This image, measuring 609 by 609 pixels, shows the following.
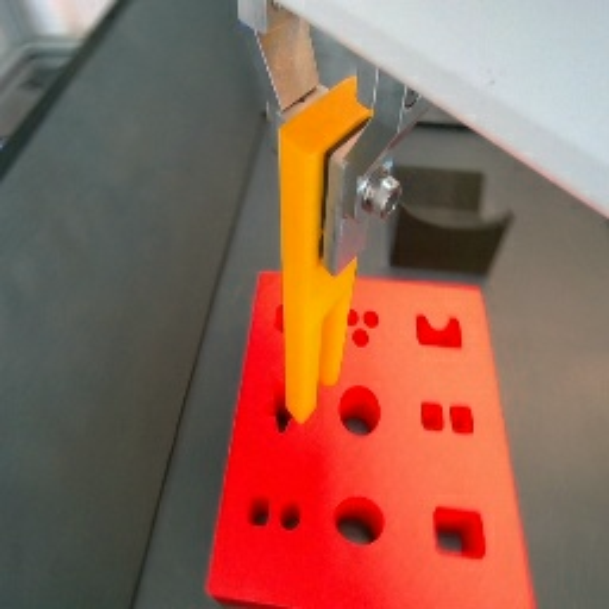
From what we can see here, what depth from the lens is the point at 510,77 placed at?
67 mm

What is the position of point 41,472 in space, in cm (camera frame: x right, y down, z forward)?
(-19.5, 9.5, 28.2)

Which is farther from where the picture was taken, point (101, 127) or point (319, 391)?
point (101, 127)

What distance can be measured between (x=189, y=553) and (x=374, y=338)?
0.222 meters

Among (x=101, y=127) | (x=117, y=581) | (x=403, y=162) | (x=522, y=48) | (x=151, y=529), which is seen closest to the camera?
(x=522, y=48)

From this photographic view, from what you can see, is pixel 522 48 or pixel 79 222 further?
pixel 79 222

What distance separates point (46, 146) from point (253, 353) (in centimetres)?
24.0

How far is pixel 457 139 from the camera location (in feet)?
1.886

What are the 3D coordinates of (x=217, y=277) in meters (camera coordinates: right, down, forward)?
(-0.098, -0.028, 0.461)

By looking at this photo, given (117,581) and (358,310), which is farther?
(358,310)

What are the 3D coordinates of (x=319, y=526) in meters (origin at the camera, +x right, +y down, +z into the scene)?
(0.017, 0.127, 0.285)

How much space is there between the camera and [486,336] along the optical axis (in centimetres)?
35.5

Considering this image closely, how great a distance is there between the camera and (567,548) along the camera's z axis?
0.315 meters

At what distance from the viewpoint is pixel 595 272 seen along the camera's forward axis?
447mm

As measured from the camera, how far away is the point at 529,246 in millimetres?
471

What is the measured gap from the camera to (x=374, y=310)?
37.3 cm

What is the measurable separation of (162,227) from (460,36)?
0.390 metres

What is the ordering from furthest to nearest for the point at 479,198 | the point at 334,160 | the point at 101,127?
the point at 479,198
the point at 101,127
the point at 334,160

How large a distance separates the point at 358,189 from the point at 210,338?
1.122 feet

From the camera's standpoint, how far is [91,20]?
2.688ft

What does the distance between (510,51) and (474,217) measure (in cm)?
46.6

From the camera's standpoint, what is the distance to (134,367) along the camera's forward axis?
354 millimetres

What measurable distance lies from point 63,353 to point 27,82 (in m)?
0.801
